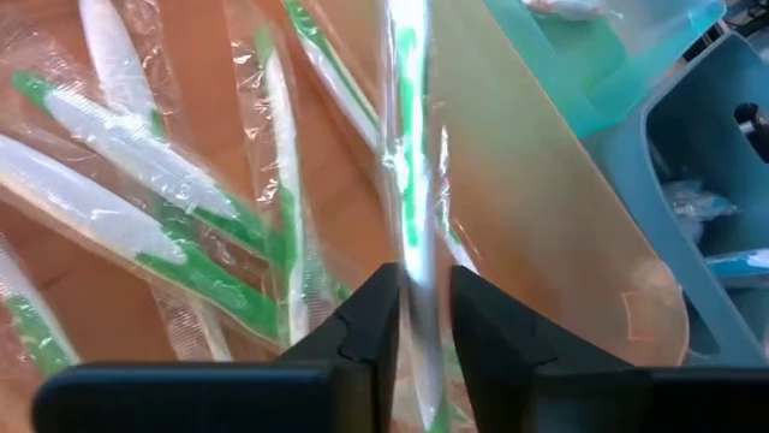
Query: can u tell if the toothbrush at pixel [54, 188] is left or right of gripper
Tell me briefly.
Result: Should be left.
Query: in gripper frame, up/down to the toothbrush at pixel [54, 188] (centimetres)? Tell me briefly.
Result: About 2.8 cm up.
